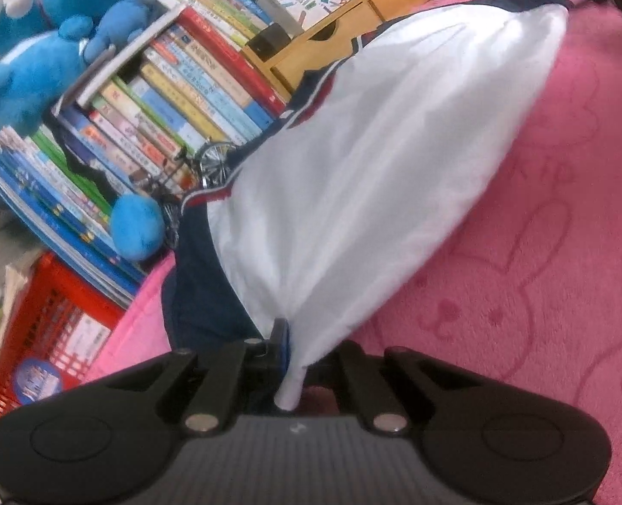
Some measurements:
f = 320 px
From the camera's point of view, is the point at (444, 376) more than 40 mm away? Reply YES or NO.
YES
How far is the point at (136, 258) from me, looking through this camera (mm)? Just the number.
324
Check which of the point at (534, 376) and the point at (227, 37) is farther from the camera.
point at (227, 37)
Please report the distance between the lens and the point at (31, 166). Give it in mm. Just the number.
260
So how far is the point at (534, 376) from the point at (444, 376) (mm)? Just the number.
41
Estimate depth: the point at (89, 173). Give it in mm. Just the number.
310
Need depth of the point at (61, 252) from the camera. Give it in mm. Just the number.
297
